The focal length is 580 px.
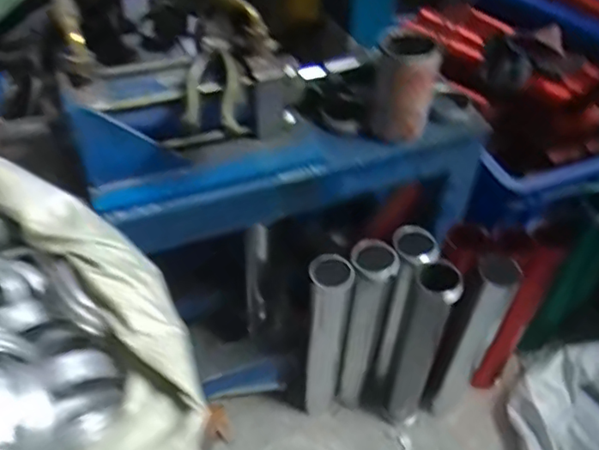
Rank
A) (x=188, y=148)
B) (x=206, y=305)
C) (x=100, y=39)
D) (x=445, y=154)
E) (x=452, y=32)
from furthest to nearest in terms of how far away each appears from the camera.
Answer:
(x=206, y=305) > (x=452, y=32) > (x=100, y=39) > (x=445, y=154) > (x=188, y=148)

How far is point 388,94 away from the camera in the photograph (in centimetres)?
62.0

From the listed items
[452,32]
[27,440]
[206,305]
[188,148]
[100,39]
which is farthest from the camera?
[206,305]

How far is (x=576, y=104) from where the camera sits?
75.5 cm

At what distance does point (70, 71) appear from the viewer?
0.55 metres

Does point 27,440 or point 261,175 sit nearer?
point 27,440

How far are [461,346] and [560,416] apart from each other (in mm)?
229

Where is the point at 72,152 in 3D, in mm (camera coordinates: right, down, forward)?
(-220, -70, 566)

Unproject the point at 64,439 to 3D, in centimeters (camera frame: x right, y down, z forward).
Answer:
(-11.6, 10.6, 29.0)

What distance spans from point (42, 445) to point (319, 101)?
1.584ft

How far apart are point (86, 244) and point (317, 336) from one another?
0.58 m

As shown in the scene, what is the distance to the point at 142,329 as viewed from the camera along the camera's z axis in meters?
0.32

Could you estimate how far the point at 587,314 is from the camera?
1.02 m

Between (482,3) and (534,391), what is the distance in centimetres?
59.9

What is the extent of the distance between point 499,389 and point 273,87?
0.69 meters

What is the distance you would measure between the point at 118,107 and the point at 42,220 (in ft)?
0.71

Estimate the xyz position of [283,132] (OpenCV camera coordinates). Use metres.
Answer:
(-0.018, -0.102, 0.649)

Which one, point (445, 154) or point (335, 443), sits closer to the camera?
point (445, 154)

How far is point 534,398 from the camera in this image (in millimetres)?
935

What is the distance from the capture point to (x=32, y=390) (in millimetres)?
295

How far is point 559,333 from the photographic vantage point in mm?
1046

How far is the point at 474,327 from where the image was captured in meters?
0.81

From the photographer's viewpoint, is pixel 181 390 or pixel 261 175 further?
pixel 261 175
